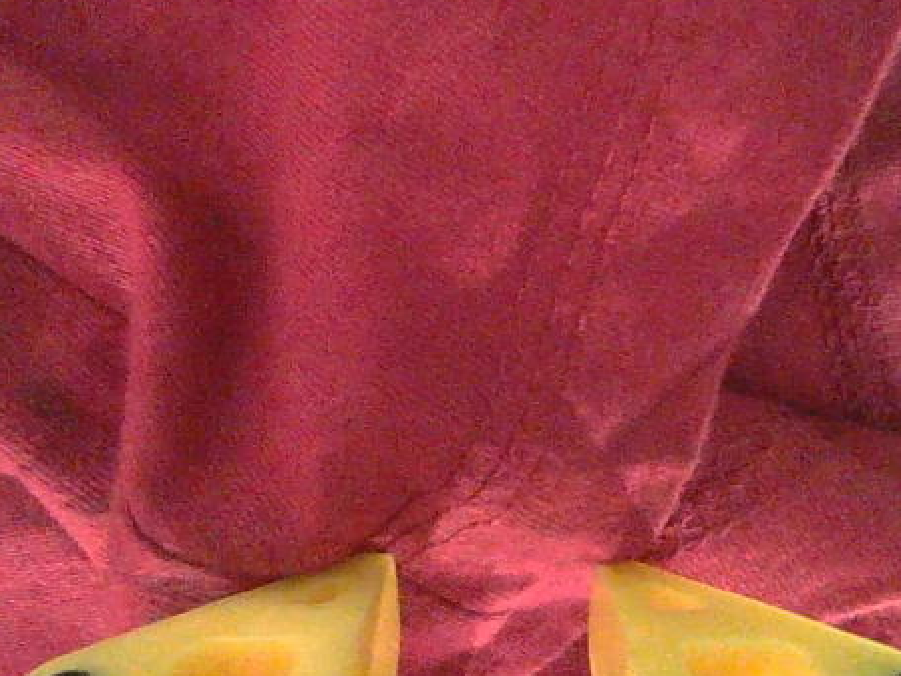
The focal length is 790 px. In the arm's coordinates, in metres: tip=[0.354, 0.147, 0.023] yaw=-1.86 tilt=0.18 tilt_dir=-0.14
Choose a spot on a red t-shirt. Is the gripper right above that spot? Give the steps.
Red t-shirt: pixel (454, 169)
Going straight down, the gripper lands at: (496, 596)
Offset right in the picture ≈ -0.004 m
Offset up in the picture ≈ 0.051 m
Picture right, in the arm's axes = (cos(yaw), sin(yaw)) = (cos(-1.86), sin(-1.86)) = (-0.285, -0.958)
Picture up, in the arm's axes = (-sin(yaw), cos(yaw)) = (0.958, -0.285)
Move = offset right × picture right + offset up × picture up = -0.004 × (-0.285, -0.958) + 0.051 × (0.958, -0.285) = (0.050, -0.011) m
Goal = tip + move = (0.354, 0.147) + (0.050, -0.011) = (0.404, 0.136) m
Length of the move = √(0.050² + (-0.011)²) = 0.051 m
Lined up (within 0.02 m)? 0.051 ≥ 0.02, so no
